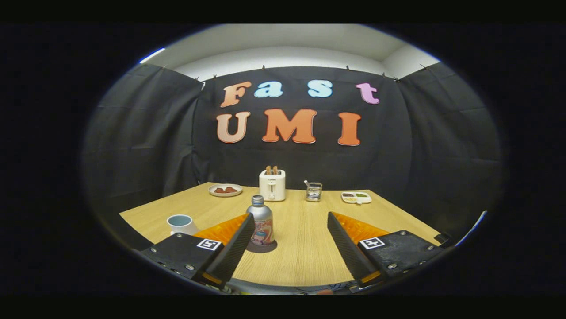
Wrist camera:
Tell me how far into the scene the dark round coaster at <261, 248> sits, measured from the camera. 330 mm
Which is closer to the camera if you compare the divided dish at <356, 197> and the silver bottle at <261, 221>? the silver bottle
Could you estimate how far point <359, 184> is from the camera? 930 mm
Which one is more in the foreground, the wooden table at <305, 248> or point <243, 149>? the wooden table at <305, 248>
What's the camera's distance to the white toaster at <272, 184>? 740 mm
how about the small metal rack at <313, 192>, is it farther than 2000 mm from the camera no
